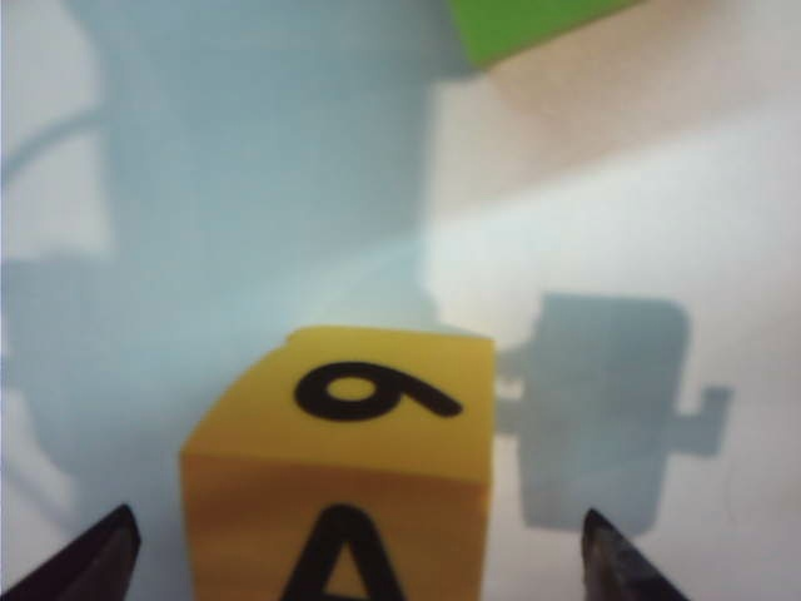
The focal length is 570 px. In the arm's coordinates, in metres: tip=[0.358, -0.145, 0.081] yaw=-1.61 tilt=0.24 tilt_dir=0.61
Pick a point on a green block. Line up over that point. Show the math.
Green block: pixel (526, 25)
Going straight down, the gripper lands at: (355, 529)
Gap right in the picture: about 0.022 m
Gap up in the picture: about 0.075 m
Picture right, in the arm's axes = (cos(yaw), sin(yaw)) = (cos(-1.61), sin(-1.61)) = (-0.039, -0.999)
Picture up, in the arm's axes = (-sin(yaw), cos(yaw)) = (0.999, -0.039)
Move = gap right * picture right + gap up * picture up = 0.022 * (-0.039, -0.999) + 0.075 * (0.999, -0.039) = (0.074, -0.025) m
New position = tip + move = (0.358, -0.145) + (0.074, -0.025) = (0.432, -0.170) m
Length of the move = sqrt(0.074^2 + (-0.025)^2) = 0.078 m
Lined up before moving (within 0.02 m)? 0.078 >= 0.02, so no
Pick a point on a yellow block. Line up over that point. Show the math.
Yellow block: pixel (339, 465)
Going straight down, the gripper lands at: (355, 529)
Gap right in the picture: about -0.001 m
Gap up in the picture: about 0.016 m
Picture right, in the arm's axes = (cos(yaw), sin(yaw)) = (cos(-1.61), sin(-1.61)) = (-0.039, -0.999)
Picture up, in the arm's axes = (-sin(yaw), cos(yaw)) = (0.999, -0.039)
Move = gap right * picture right + gap up * picture up = -0.001 * (-0.039, -0.999) + 0.016 * (0.999, -0.039) = (0.016, 0.000) m
New position = tip + move = (0.358, -0.145) + (0.016, 0.000) = (0.374, -0.145) m
Length of the move = sqrt(0.016^2 + 0.000^2) = 0.016 m
Lined up before moving (within 0.02 m)? 0.016 < 0.02, so yes
